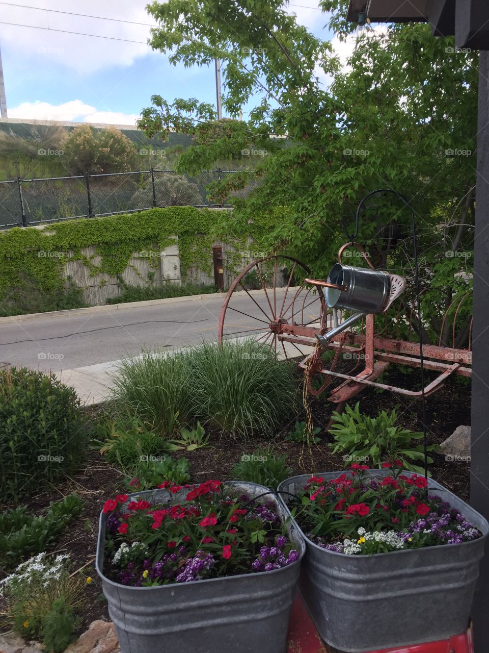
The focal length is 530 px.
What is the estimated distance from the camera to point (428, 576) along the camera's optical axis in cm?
188

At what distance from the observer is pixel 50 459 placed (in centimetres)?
352

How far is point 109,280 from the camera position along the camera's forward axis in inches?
615

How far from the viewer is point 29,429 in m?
3.45

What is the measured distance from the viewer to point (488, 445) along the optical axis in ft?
6.85

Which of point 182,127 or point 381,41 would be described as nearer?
point 381,41

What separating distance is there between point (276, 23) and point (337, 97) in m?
1.36

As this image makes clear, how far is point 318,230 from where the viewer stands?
4895 mm

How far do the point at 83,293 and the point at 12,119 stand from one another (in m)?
14.3

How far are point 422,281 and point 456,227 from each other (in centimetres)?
64

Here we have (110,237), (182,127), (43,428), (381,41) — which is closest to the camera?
(43,428)

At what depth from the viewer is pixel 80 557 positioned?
2.76m

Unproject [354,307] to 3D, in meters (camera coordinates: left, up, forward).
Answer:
(-0.51, 0.09, 2.45)

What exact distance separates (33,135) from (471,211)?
22.6 m

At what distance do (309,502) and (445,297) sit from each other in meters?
3.48

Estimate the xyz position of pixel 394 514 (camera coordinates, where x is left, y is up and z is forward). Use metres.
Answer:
(-0.62, -0.78, 2.19)

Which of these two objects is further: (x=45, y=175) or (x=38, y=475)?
(x=45, y=175)

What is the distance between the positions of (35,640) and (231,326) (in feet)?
28.3

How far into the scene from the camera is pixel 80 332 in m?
10.8

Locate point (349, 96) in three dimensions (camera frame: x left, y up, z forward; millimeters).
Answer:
(-961, 2102, 4820)

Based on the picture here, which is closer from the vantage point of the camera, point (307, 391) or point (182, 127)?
point (307, 391)

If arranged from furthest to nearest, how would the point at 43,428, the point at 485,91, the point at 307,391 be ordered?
the point at 307,391, the point at 43,428, the point at 485,91

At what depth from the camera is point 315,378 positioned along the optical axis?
5.40 m
